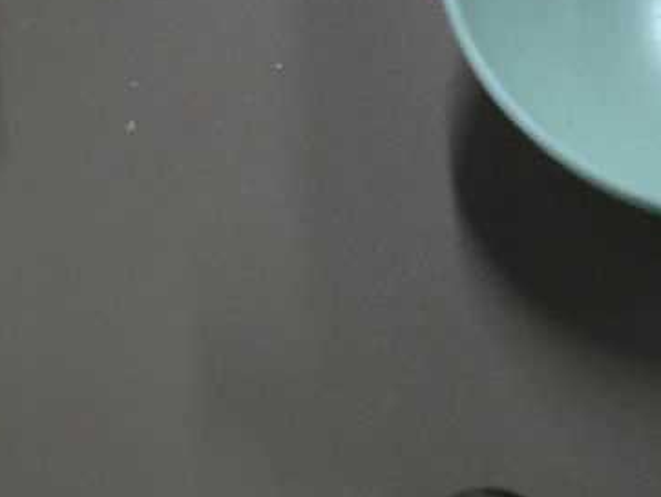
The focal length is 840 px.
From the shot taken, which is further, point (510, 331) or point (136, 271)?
point (136, 271)

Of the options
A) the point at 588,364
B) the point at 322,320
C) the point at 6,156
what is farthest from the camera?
the point at 6,156

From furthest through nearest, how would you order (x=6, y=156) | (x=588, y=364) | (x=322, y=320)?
(x=6, y=156) → (x=322, y=320) → (x=588, y=364)

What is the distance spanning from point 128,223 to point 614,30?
14.2 centimetres

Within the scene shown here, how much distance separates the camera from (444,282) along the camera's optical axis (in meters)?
0.217

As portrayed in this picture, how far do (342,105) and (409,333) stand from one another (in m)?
0.066

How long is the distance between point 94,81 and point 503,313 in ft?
0.457

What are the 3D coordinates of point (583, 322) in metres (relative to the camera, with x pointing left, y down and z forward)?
(-0.063, 0.018, 0.205)

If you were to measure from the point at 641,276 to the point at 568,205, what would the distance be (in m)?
0.026

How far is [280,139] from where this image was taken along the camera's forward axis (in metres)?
0.239

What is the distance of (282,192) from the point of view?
0.235 metres

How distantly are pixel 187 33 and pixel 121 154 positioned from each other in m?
0.040

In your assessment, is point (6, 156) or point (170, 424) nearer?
point (170, 424)

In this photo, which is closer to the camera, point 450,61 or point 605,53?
point 605,53

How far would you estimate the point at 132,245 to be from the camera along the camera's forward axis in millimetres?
245

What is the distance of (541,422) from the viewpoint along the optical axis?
0.203 meters

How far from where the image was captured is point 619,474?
0.196 metres

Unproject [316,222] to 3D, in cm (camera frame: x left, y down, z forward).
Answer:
(0.4, -0.7, 23.1)

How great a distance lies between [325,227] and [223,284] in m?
0.032

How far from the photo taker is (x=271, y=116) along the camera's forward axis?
241 mm

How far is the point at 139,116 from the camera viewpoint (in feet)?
0.829

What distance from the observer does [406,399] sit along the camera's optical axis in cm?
21.4

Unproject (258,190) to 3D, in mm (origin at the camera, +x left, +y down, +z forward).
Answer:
(20, -16, 237)
